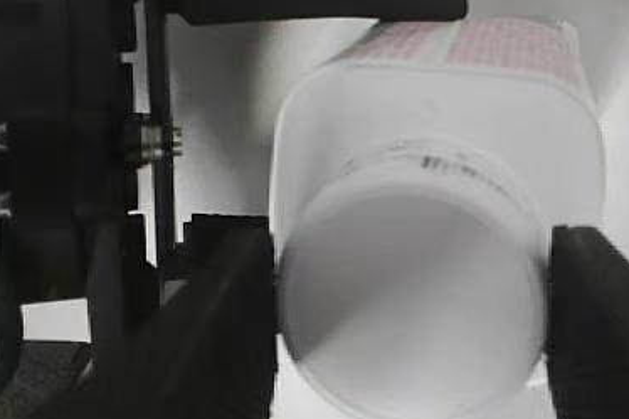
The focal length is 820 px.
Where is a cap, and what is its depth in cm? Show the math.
Pixel: (411, 310)
Edges: (280, 283), (544, 283)
Size in the image = 544 − 280 = 264 px
Actual size ≈ 3.7 cm
Depth = focal length × actual size / size in the image = 820 × 3.7 / 264 = 11.5 cm
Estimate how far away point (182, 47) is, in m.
0.242
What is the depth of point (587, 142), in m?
0.137
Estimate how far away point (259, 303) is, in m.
0.107
